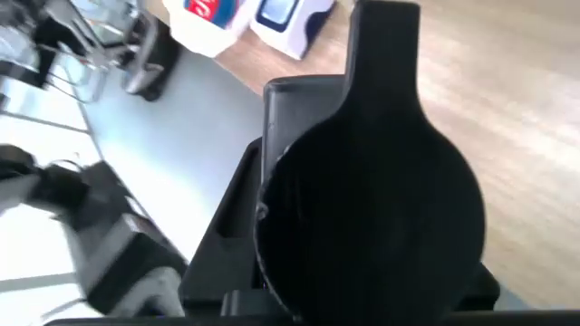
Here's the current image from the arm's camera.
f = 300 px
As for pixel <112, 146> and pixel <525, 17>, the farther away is pixel <112, 146>.
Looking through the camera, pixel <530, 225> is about 27.4 cm away.
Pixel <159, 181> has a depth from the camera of 198.1 cm.
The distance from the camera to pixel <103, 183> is 55.6 cm.
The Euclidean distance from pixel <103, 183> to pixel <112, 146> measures 226.3 cm.
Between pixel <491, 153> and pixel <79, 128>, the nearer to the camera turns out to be pixel <491, 153>.
